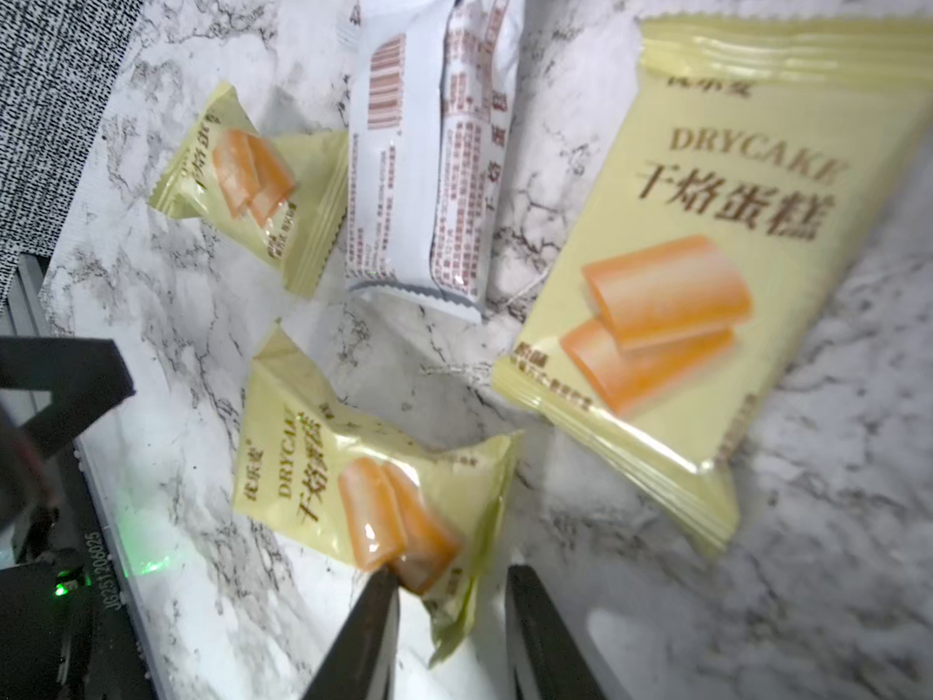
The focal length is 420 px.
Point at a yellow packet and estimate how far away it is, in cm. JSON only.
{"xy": [345, 486], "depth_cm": 9.1}
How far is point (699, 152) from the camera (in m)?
0.080
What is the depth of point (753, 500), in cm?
8.0
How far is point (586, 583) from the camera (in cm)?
9.5
